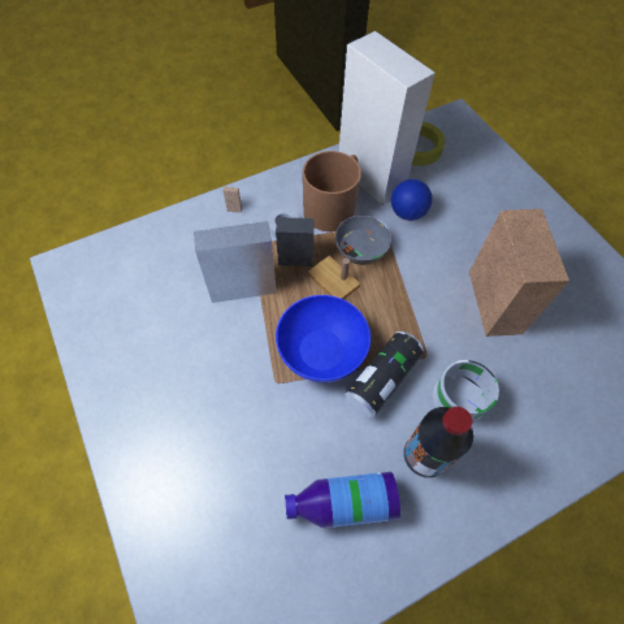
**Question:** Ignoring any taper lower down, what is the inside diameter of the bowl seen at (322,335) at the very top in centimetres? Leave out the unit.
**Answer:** 13.6

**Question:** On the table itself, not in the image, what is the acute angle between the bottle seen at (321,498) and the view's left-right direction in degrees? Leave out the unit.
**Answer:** 7

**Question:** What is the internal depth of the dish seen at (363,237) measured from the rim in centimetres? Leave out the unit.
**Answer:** 2.6

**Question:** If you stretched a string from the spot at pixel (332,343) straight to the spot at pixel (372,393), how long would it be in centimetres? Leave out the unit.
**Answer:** 12.2

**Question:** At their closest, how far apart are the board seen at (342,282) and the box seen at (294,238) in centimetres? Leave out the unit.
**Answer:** 0.7

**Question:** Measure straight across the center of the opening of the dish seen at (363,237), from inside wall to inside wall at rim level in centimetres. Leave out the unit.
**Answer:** 9.5

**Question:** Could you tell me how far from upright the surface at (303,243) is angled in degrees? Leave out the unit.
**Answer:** 0

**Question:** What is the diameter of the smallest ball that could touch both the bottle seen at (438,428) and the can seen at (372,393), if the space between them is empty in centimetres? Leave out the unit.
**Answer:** 5.4

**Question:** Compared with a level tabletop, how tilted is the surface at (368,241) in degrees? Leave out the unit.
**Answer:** 0

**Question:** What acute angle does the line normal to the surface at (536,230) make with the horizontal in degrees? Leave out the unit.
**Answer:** 90

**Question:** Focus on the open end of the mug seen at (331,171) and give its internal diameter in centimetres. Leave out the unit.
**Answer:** 9.3

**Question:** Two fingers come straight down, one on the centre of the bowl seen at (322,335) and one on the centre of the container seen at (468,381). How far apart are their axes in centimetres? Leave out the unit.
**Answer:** 22.1

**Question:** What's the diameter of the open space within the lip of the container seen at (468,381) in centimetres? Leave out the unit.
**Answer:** 7.4

